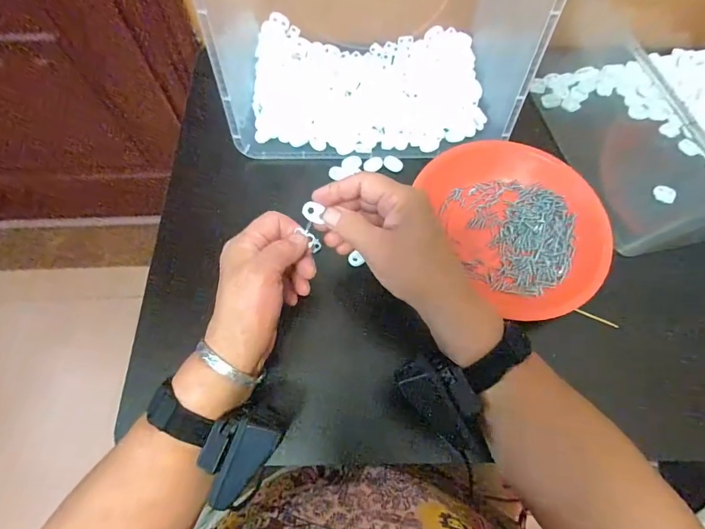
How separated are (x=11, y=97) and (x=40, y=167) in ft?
0.77

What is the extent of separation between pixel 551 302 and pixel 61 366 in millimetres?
1360

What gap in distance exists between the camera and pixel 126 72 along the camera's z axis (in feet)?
4.33

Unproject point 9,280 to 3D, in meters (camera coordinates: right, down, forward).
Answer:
(-1.054, 0.050, 1.170)

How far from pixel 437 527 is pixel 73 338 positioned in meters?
1.30

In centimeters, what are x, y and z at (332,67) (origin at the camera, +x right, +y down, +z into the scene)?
(-2.4, -24.1, 46.7)

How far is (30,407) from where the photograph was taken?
1095mm

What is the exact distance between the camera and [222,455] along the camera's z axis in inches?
10.05

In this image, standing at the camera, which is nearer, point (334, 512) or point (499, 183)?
point (334, 512)

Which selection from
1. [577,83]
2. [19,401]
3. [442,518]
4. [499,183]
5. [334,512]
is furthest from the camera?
[19,401]

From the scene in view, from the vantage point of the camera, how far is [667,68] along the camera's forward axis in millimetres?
482

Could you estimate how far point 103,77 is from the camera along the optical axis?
1.24m

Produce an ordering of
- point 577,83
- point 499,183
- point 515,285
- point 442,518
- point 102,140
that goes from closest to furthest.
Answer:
point 442,518, point 515,285, point 499,183, point 577,83, point 102,140

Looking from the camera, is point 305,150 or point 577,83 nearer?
point 305,150

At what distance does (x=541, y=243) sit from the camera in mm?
384

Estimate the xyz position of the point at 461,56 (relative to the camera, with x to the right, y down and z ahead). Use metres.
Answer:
(0.130, -0.249, 0.455)

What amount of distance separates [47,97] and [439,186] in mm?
1362

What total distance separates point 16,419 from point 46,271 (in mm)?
426

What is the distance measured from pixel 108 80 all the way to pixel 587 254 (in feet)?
4.90

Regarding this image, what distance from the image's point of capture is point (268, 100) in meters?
0.44

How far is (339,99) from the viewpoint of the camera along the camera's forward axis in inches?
17.76

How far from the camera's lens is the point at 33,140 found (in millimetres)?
1226

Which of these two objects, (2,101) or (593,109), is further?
(2,101)
